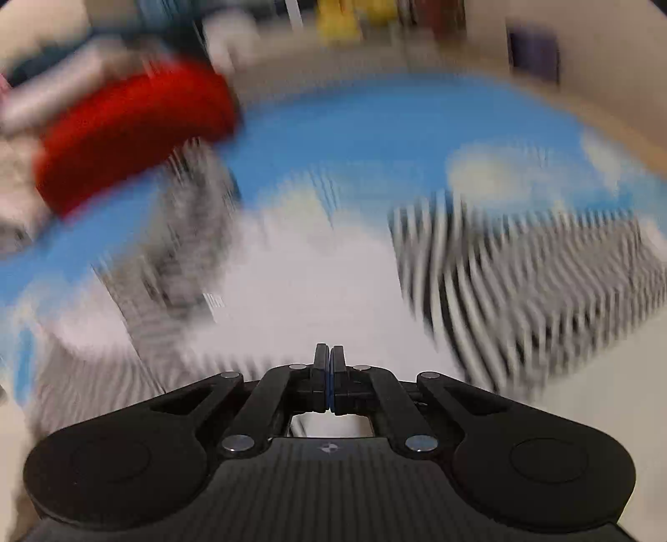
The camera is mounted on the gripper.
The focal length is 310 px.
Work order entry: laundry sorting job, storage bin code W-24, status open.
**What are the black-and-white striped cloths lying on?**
They are lying on a blue and white sheet-like covering.

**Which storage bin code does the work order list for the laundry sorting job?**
The work order lists storage bin code W-24.

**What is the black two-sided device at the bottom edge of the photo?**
A gripper

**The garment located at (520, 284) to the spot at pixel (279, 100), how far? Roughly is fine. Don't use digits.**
Ninety-three centimetres.

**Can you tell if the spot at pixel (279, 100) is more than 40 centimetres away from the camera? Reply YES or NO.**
YES.

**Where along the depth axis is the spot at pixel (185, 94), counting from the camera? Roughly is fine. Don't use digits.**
Fifty-five centimetres.

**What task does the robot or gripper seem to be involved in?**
It seems to be handling or tidying striped clothes or cloths spread on a bed-like surface.

